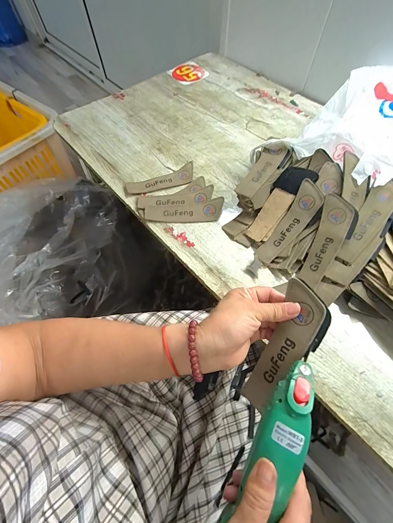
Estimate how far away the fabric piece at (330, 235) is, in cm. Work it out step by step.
Endpoints: (342, 198), (309, 287)
Real size ~ 14.9 cm
Apparent size = sqrt((342 - 309)**2 + (287 - 198)**2) = 95 px
Focal length ~ 240 px
Depth = focal length * real size / apparent size = 240 * 14.9 / 95 = 37.6 cm
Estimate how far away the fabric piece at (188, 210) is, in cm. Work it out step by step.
Endpoints: (143, 218), (222, 207)
Real size ~ 15.6 cm
Apparent size = sqrt((222 - 143)**2 + (218 - 207)**2) = 80 px
Depth = focal length * real size / apparent size = 240 * 15.6 / 80 = 46.8 cm
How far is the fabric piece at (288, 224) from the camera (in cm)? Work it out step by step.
Endpoints: (316, 185), (262, 263)
Real size ~ 16.2 cm
Apparent size = sqrt((316 - 262)**2 + (263 - 185)**2) = 95 px
Depth = focal length * real size / apparent size = 240 * 16.2 / 95 = 40.9 cm
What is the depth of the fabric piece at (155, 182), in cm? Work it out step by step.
Endpoints: (126, 193), (193, 170)
Real size ~ 15.3 cm
Apparent size = sqrt((193 - 126)**2 + (193 - 170)**2) = 71 px
Depth = focal length * real size / apparent size = 240 * 15.3 / 71 = 51.7 cm
